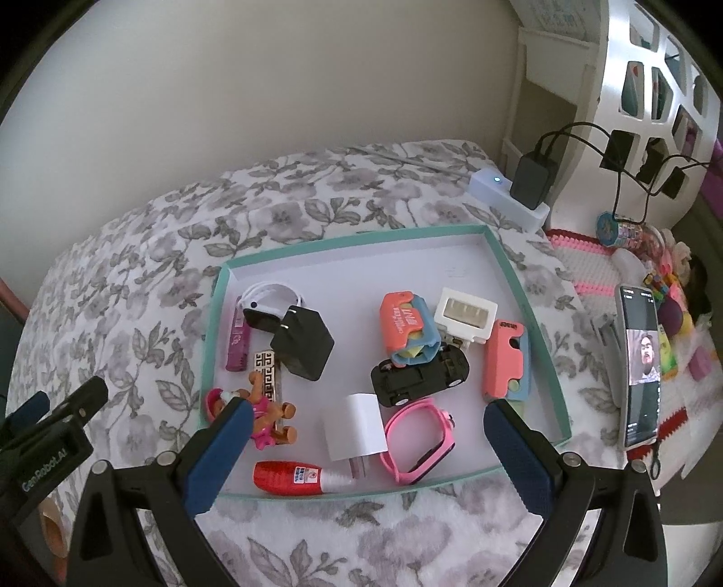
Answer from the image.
Operator: What's the 3D distance point (577, 272) to point (340, 219)? I need it in cm. No need to be exact. Reply in plain English.
Robot: The real-world distance between point (577, 272) and point (340, 219) is approximately 33 centimetres.
Operator: Compared with point (425, 130), is point (275, 212) closer to the camera? True or false?
Robot: True.
Operator: Estimate the distance that separates point (275, 212) and point (218, 125). I need it in cm. No need to be exact. Reply in plain English.
Robot: The segment joining point (275, 212) and point (218, 125) has a length of 30 centimetres.
Operator: How far from point (429, 547) is point (425, 130)? I need it in cm. No need to be exact. Reply in plain English.
Robot: The 3D distance between point (425, 130) and point (429, 547) comes to 64 centimetres.
Operator: Can you tell how far point (577, 272) is from the camera? I need it in cm. No need to be exact. Reply in plain English.
Robot: The distance between the camera and point (577, 272) comes out to 29 centimetres.
